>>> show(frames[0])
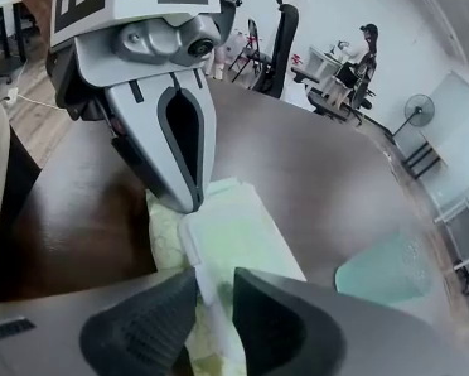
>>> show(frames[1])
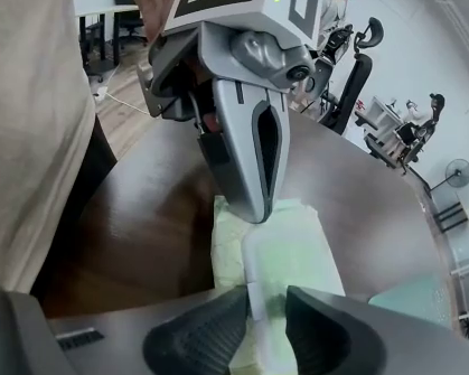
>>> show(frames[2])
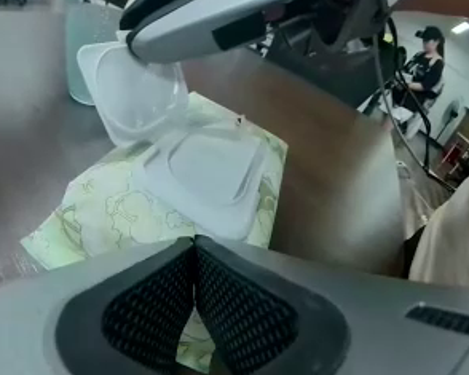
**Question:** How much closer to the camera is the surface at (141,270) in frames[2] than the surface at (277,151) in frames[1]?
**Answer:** 57 millimeters

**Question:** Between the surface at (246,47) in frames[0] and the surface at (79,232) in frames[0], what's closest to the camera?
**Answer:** the surface at (79,232) in frames[0]

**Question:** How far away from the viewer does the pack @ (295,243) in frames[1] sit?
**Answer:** 130 millimeters

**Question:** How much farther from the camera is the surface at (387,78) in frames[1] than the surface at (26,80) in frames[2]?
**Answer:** 1799 millimeters

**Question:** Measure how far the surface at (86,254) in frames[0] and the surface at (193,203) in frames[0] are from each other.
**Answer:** 111 millimeters

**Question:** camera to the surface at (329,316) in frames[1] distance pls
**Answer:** 53 millimeters

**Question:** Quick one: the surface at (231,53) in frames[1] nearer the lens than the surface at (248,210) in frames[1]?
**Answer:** yes

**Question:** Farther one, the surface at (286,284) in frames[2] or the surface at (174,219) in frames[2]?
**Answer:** the surface at (174,219) in frames[2]

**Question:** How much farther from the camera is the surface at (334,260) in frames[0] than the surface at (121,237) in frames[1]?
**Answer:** 98 millimeters

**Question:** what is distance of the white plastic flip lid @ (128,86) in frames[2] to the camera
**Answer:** 120 millimeters

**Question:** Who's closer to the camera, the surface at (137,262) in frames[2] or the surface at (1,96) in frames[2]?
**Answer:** the surface at (137,262) in frames[2]

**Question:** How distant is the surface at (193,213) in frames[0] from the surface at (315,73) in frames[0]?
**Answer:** 3717 millimeters

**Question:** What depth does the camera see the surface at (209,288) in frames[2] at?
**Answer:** 106 millimeters

